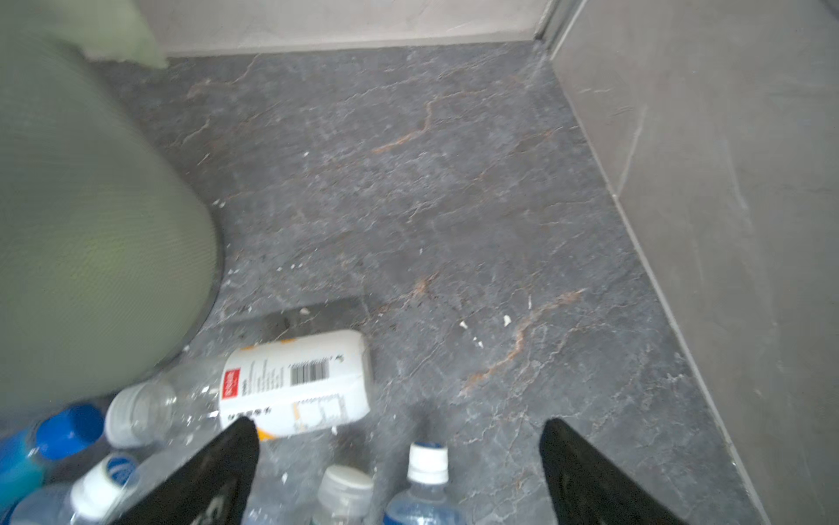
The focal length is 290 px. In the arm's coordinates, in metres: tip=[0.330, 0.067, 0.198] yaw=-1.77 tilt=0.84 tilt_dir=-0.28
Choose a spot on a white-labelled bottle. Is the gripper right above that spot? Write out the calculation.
White-labelled bottle: pixel (295, 386)
Spot straight below the gripper: (386, 401)
Error right in the image ≈ -0.067 m
Error up in the image ≈ 0.011 m
Image right, in the arm's axes = (cos(yaw), sin(yaw)) = (cos(-1.77), sin(-1.77)) = (-0.198, -0.980)
Image up, in the arm's axes = (-sin(yaw), cos(yaw)) = (0.980, -0.198)
Move = error right × image right + error up × image up = -0.067 × (-0.198, -0.980) + 0.011 × (0.980, -0.198) = (0.024, 0.063) m
Goal = tip + move = (0.330, 0.067) + (0.024, 0.063) = (0.354, 0.130) m
Length of the move = √(0.024² + 0.063²) = 0.067 m
Lined up (within 0.02 m)? 0.067 ≥ 0.02, so no
